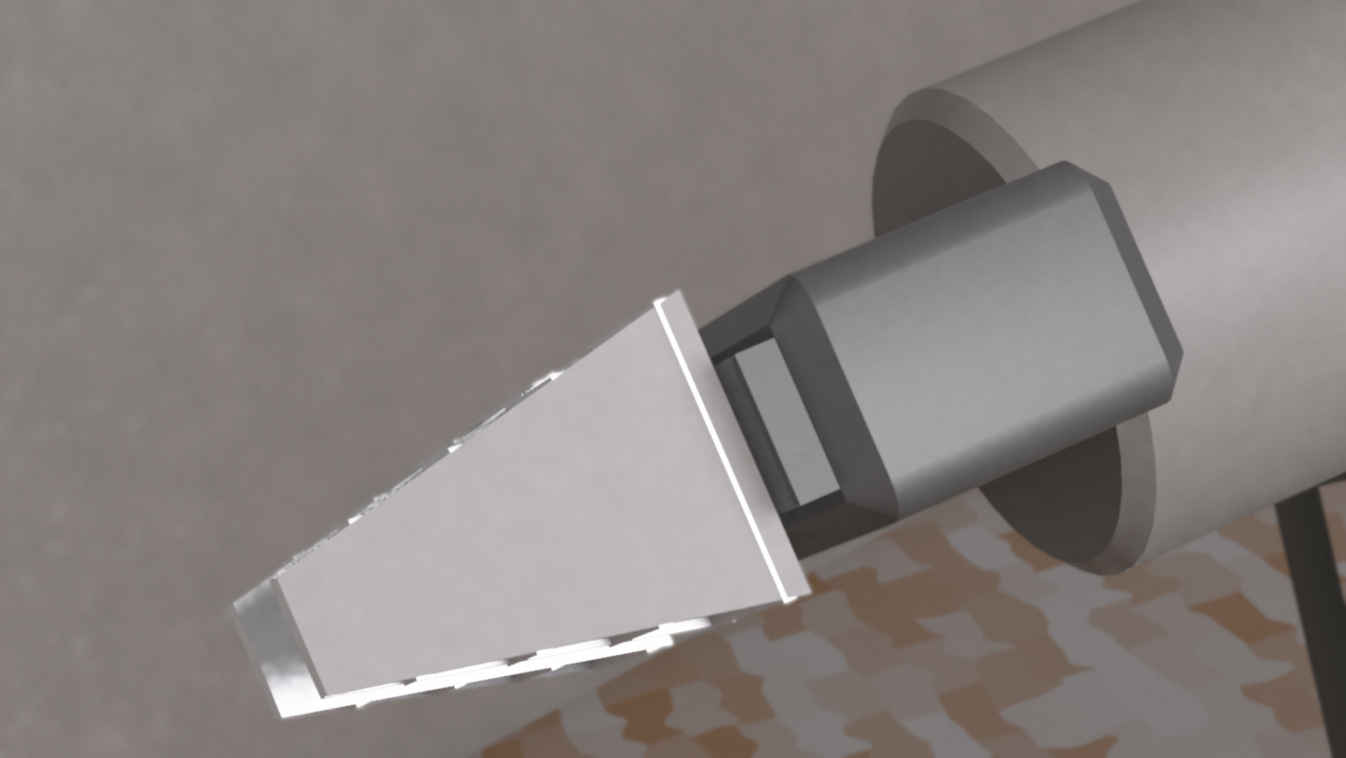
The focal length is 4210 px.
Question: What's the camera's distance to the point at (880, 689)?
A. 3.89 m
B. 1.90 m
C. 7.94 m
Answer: A. 3.89 m

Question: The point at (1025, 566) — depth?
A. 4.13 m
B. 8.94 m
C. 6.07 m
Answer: A. 4.13 m

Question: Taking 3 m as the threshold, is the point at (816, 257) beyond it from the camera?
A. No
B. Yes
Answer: B. Yes

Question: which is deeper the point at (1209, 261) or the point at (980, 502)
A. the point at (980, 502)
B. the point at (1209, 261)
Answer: A. the point at (980, 502)

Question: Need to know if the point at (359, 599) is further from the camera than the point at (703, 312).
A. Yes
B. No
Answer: B. No

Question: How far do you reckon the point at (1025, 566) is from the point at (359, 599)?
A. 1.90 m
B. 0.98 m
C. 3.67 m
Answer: C. 3.67 m

